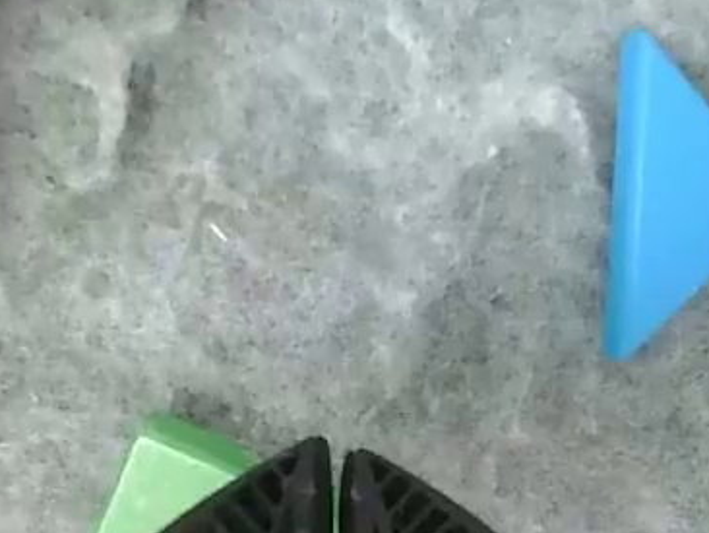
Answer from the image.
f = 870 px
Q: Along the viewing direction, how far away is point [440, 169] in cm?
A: 13.4 centimeters.
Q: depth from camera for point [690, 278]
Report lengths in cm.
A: Approximately 12.9 centimeters.
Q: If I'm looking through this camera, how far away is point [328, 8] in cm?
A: 13.1 centimeters from the camera.
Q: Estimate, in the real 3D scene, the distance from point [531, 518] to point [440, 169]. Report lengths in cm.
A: Around 6.0 centimeters.
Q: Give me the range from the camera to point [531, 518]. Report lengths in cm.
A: Roughly 14.3 centimeters from the viewpoint.
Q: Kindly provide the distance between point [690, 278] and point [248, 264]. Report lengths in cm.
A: Estimated: 6.7 centimeters.
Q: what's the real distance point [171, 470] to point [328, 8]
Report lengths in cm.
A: It comes to 7.2 centimeters.
